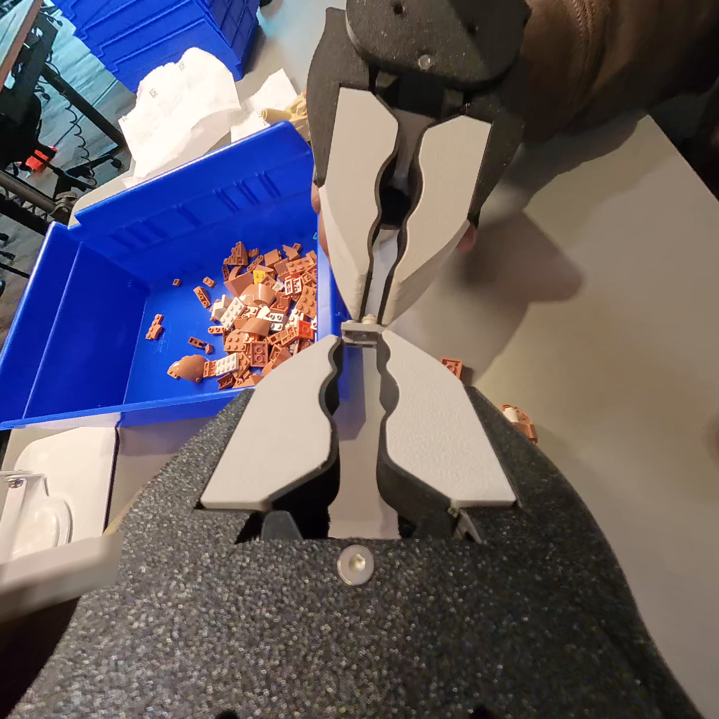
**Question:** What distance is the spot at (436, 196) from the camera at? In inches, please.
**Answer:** 4.9 inches

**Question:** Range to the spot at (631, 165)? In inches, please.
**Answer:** 9.2 inches

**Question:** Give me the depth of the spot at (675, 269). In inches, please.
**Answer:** 8.0 inches

